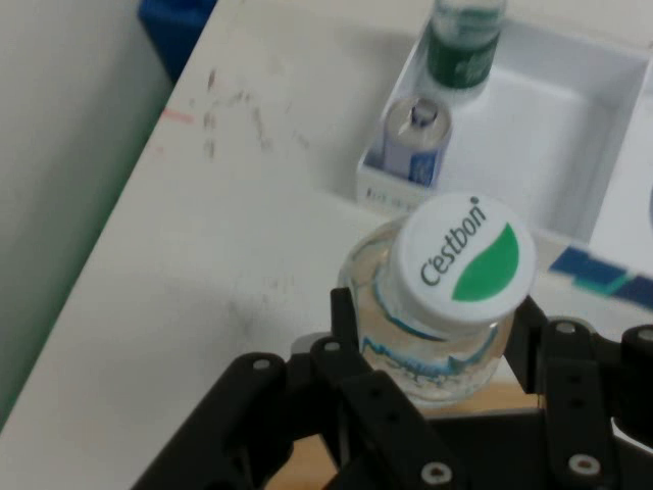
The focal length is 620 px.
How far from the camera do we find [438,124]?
0.459 metres

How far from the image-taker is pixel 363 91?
62.4 cm

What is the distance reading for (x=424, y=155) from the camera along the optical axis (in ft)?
1.510

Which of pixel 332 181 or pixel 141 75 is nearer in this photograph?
pixel 332 181

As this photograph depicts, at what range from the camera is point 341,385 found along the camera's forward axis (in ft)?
0.395

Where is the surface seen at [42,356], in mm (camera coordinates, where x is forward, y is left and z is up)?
(547, 250, -99)

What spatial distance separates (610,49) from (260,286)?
1.211ft

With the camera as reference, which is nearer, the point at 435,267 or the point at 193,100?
the point at 435,267

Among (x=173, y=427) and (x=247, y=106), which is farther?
(x=247, y=106)

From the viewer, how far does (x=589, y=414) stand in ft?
0.349

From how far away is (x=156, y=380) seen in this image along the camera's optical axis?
21.00 inches

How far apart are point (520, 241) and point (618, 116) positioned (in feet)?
1.601

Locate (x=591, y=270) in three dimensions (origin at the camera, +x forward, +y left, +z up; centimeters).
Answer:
(50.5, -21.4, -2.1)

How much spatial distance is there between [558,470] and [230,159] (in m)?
0.540

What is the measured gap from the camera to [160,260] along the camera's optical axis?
0.571 meters

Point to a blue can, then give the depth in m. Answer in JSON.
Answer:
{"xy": [413, 143], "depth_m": 0.454}

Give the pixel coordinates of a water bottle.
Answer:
(443, 297)

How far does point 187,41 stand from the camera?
0.811 meters

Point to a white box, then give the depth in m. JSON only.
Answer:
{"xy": [613, 133], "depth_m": 0.566}

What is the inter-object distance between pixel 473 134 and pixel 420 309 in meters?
0.485
